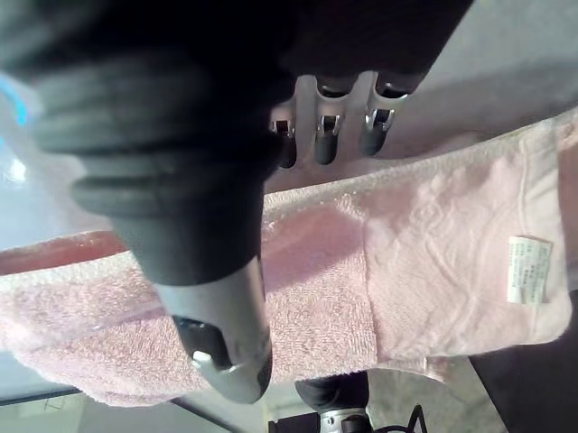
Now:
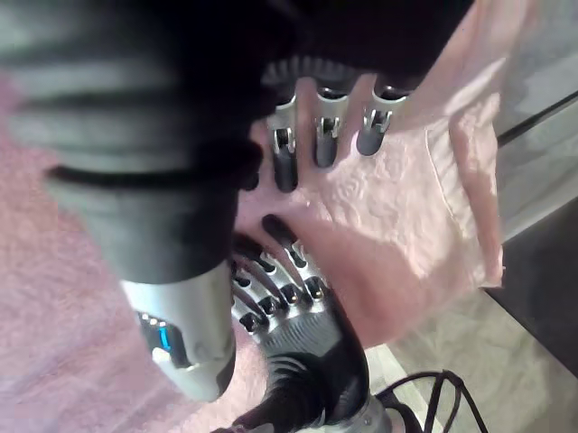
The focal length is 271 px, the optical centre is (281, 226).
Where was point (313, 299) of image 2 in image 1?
moved
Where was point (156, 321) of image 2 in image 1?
on the gripper
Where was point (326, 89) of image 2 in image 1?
on the gripper
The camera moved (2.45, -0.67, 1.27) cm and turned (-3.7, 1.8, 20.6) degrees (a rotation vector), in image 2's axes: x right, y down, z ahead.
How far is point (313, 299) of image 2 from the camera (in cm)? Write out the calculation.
In image 1: it moved, so can't triangulate
Estimated depth ≈ 18.2 cm
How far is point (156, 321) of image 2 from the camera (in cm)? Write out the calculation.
In image 1: it moves with the camera, so can't triangulate
Estimated depth ≈ 6.8 cm
